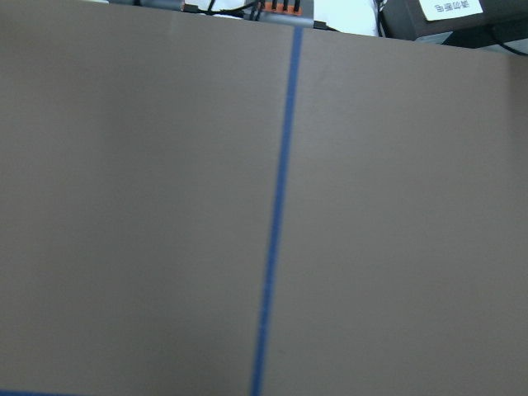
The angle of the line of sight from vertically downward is 11°.
